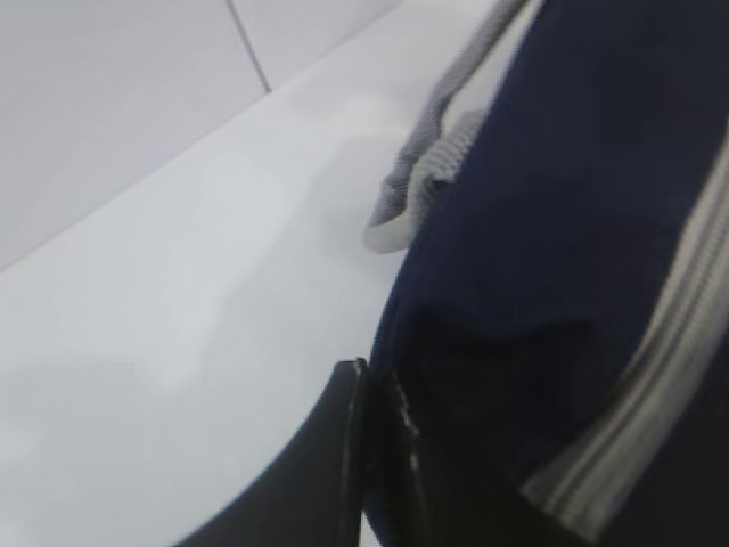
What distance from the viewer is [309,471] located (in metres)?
0.08

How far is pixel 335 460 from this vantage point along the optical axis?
0.08 m

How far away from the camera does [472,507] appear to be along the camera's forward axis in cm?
6.8

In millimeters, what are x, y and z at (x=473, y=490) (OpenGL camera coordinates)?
(13, -30, -72)

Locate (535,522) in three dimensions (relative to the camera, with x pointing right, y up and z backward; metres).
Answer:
(0.019, -0.030, -0.065)

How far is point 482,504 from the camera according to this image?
0.226ft

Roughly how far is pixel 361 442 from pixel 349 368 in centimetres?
2.6

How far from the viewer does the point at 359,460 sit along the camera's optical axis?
83 mm

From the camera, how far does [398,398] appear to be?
3.85 inches

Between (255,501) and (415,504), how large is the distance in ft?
0.07

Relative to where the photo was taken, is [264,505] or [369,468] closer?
[264,505]

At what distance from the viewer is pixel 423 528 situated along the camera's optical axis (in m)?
0.06

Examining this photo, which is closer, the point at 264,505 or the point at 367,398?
the point at 264,505

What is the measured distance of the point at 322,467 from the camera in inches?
3.08
